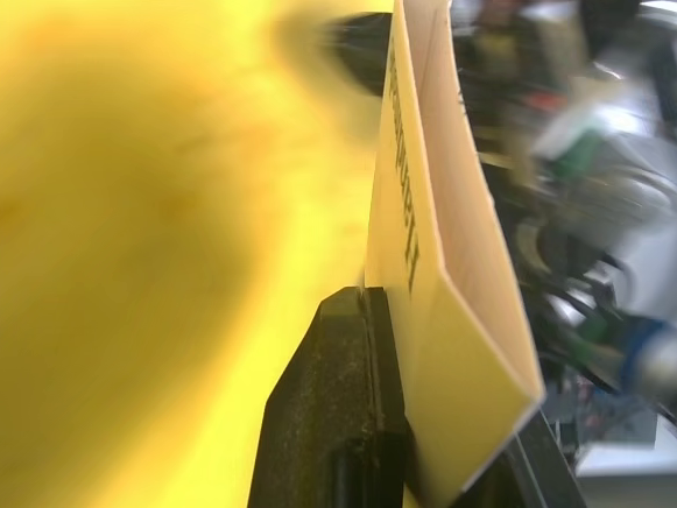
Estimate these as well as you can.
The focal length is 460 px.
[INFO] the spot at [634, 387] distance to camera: 335 millimeters
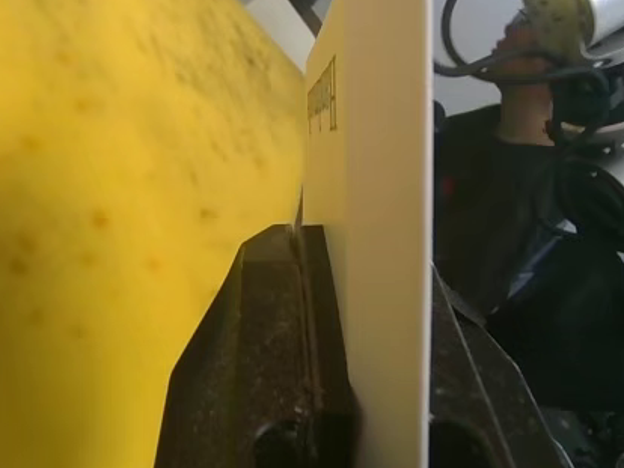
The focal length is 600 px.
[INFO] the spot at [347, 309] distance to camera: 62 millimeters
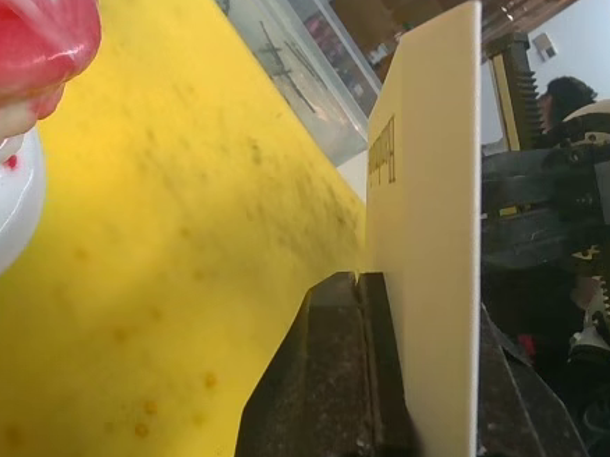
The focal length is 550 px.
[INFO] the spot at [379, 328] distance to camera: 70 millimeters
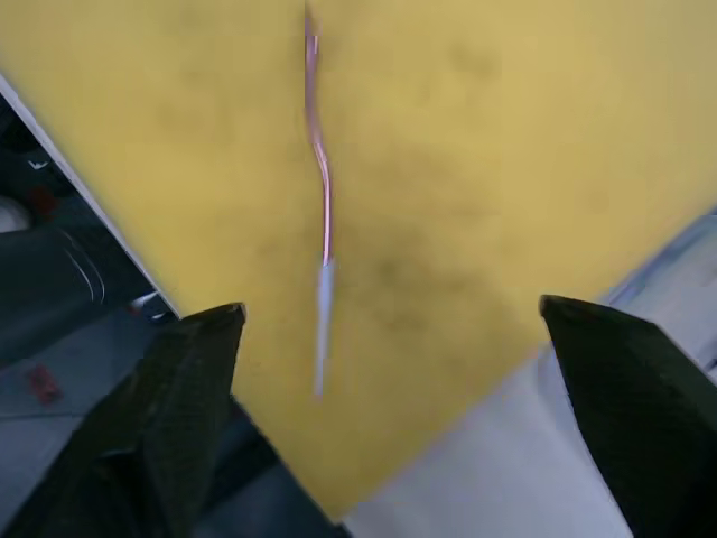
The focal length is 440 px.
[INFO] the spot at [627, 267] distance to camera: 170 millimeters
